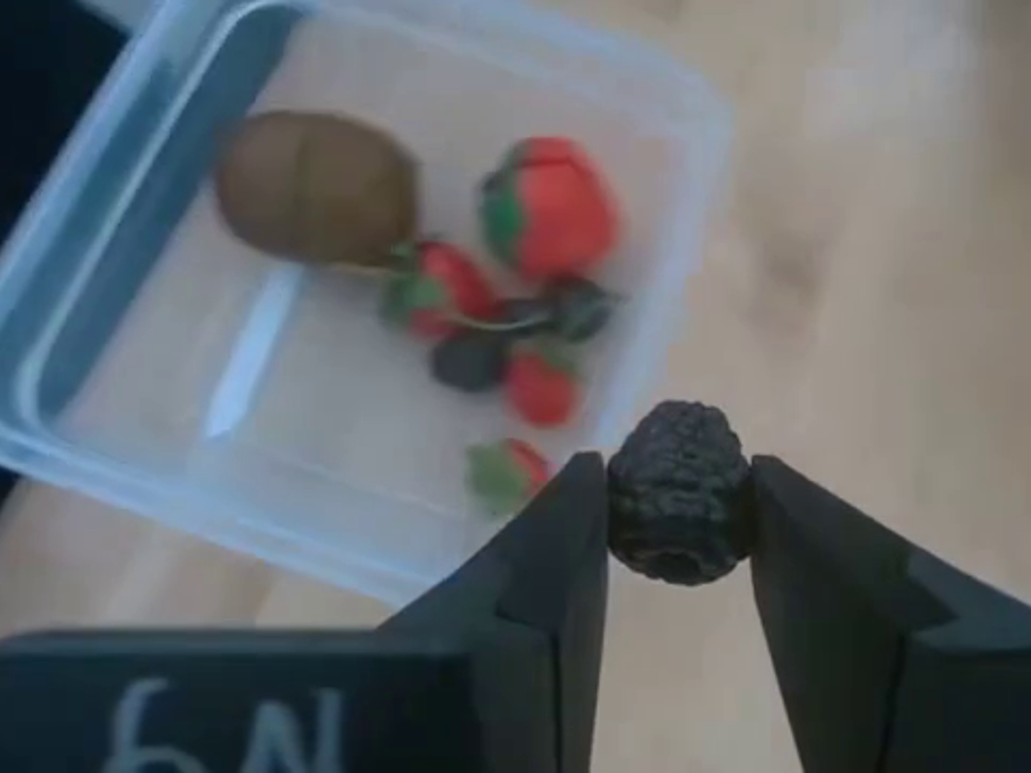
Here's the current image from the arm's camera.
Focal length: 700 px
Counting the dark bumpy berry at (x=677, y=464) and the brown kiwi, how many lie further left in the image than the brown kiwi: one or none?
a) none
b) one
=> a) none
On a crowded shelf, which would be easier to squeeze into a gap, the brown kiwi or the dark bumpy berry?
a) the brown kiwi
b) the dark bumpy berry
=> b) the dark bumpy berry
Standing equally far from each, which of the dark bumpy berry or the brown kiwi would call for the longer focal length to fill the shot?
a) the brown kiwi
b) the dark bumpy berry
=> b) the dark bumpy berry
To nest the small red strawberry at (x=510, y=471) onto the brown kiwi, which horizontal direction must the small red strawberry at (x=510, y=471) move as the camera sees it: left or right?
a) left
b) right
=> a) left
Suppose a robot must pull the dark bumpy berry, not push it, so it ends up further off-centre in the image. Which side of the dark bumpy berry should the gripper hold, left or right?
a) right
b) left
=> a) right
A robot must reject the incorrect claim about distance to the camera. Which does it reject: the dark bumpy berry is nearer or the small red strawberry at (x=510, y=471) is nearer?
a) the small red strawberry is nearer
b) the dark bumpy berry is nearer
=> a) the small red strawberry is nearer
